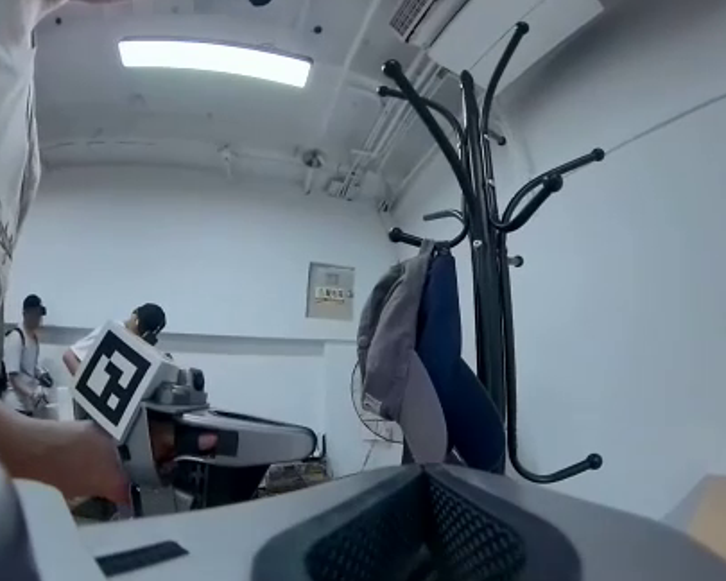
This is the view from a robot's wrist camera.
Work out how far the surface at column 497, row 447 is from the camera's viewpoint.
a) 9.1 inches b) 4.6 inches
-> a
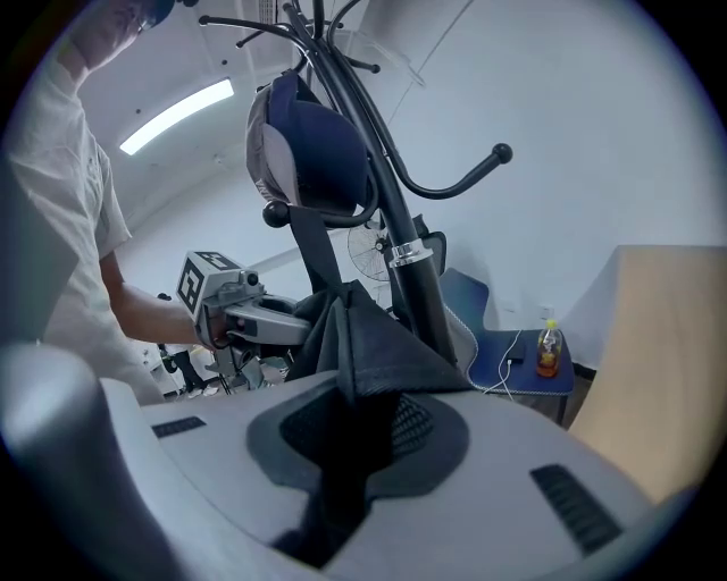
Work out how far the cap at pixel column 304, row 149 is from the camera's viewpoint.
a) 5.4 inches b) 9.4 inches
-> a
